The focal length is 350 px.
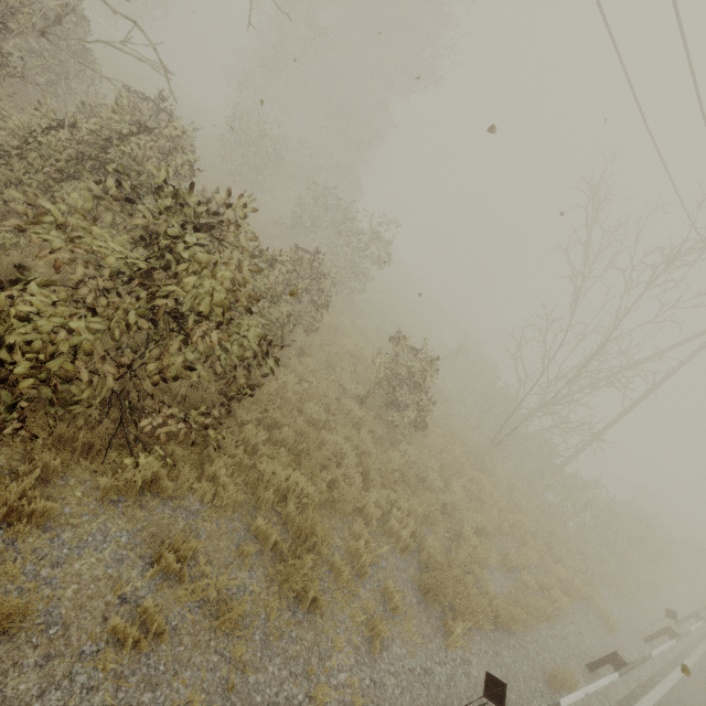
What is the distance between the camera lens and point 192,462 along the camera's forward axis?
524 cm

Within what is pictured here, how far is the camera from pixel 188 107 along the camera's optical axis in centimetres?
3020

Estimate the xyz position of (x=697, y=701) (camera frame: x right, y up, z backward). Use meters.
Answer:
(9.15, -9.24, -9.37)

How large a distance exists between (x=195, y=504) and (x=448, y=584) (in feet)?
13.8

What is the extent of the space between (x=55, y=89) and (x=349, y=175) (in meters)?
16.7

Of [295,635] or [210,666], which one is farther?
[295,635]

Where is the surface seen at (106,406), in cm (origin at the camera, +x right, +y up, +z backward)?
(-324, -70, -464)

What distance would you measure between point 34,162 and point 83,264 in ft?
12.9

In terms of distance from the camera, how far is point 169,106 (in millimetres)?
9398

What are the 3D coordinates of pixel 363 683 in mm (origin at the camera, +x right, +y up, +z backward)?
(127, -4003, -4277)

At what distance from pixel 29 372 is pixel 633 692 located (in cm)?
1272

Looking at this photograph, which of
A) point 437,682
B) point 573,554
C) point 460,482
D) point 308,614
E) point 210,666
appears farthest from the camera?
point 573,554

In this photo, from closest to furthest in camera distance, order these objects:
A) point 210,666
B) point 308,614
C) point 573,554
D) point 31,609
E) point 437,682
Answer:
point 31,609
point 210,666
point 308,614
point 437,682
point 573,554

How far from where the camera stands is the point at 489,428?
54.3 feet

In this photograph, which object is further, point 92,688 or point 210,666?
point 210,666

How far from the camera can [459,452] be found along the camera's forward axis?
436 inches

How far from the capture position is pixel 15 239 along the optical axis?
5773 millimetres

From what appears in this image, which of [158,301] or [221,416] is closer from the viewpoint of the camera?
[158,301]

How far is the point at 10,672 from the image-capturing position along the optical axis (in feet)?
8.71

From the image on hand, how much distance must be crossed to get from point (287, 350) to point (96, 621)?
21.6 feet

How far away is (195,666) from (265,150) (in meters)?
21.5

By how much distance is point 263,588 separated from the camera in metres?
4.34

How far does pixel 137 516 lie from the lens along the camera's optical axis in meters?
4.05
